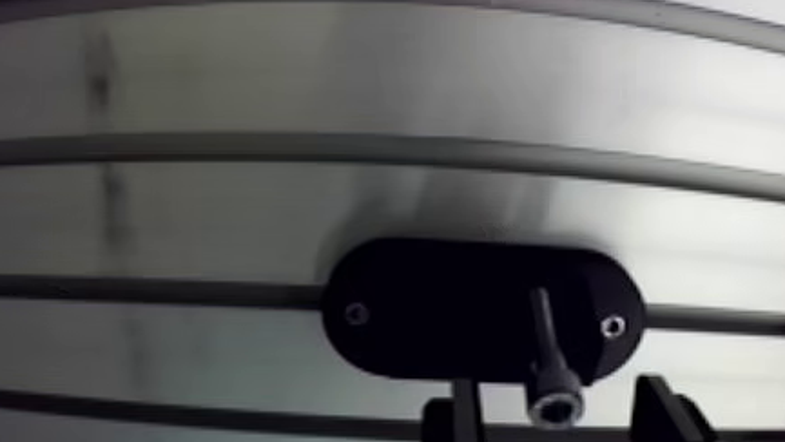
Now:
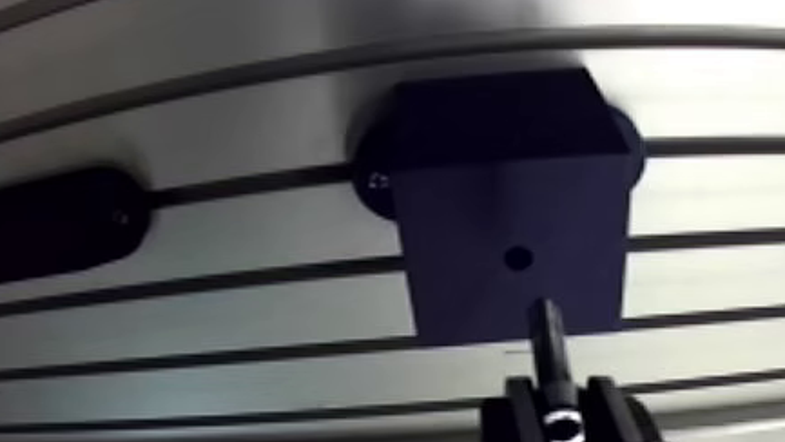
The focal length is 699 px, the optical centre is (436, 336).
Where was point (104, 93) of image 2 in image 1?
[639, 156]
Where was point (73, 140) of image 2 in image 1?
[558, 204]
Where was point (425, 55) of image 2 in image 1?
out of view
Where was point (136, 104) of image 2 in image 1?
[664, 186]
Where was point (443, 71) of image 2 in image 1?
out of view
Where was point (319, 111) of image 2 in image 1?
out of view
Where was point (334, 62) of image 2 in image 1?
out of view
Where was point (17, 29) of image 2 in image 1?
[556, 24]
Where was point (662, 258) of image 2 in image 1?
out of view
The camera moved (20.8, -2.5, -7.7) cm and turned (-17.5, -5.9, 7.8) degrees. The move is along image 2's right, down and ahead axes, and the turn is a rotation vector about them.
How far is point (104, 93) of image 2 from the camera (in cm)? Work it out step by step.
Match in image 1: (639, 156)
Lens distortion: too large to triangulate
Depth ≈ 25.0 cm
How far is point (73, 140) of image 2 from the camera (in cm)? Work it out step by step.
Match in image 1: (558, 204)
Lens distortion: too large to triangulate
Depth ≈ 26.6 cm
